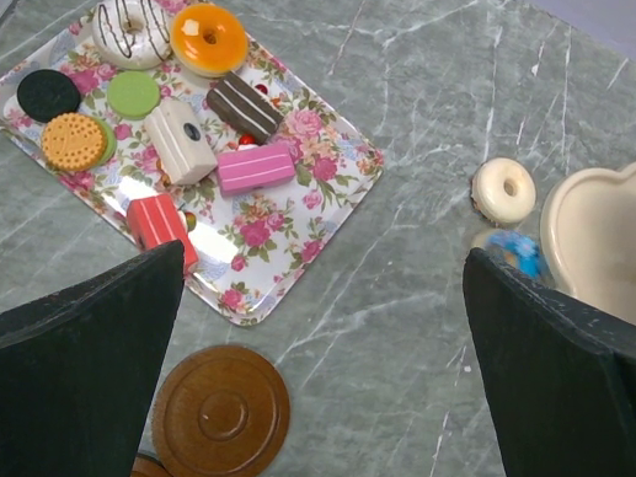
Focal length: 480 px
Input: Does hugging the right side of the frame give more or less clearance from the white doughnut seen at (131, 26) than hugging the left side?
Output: More
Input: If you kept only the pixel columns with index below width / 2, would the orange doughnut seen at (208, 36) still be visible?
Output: Yes
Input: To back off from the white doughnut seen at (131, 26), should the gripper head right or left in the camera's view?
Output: Right
